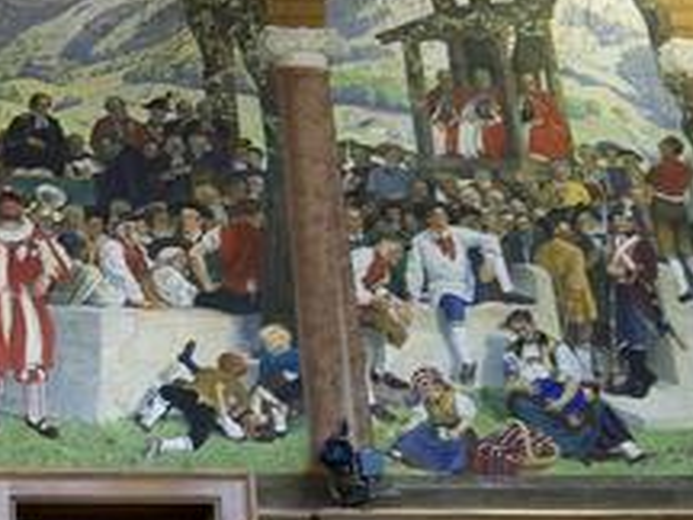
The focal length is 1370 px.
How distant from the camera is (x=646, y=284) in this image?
953 cm

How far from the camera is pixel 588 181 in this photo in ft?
32.2

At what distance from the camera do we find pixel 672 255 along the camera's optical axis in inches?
382

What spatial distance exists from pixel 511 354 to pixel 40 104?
3.49 meters

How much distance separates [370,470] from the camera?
27.2 feet

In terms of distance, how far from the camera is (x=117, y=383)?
8.36m

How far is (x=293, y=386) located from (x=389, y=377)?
24.5 inches

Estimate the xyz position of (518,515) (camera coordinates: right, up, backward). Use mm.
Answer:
(996, -1514, -8369)

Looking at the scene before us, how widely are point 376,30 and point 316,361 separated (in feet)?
8.66

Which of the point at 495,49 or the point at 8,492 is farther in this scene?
the point at 495,49

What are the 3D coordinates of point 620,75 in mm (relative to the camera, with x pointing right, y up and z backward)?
(1876, 1281, -10279)

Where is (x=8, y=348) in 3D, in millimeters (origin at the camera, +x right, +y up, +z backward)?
(-2077, -538, -8282)

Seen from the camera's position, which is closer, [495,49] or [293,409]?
[293,409]

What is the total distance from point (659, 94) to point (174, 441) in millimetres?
4354

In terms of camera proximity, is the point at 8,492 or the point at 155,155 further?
the point at 155,155

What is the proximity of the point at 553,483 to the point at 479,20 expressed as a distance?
135 inches

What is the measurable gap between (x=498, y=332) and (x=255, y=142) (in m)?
2.02

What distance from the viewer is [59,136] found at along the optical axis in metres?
9.02

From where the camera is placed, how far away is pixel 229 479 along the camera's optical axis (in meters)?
8.10

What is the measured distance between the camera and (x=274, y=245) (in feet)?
29.6

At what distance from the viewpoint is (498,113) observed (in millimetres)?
9901
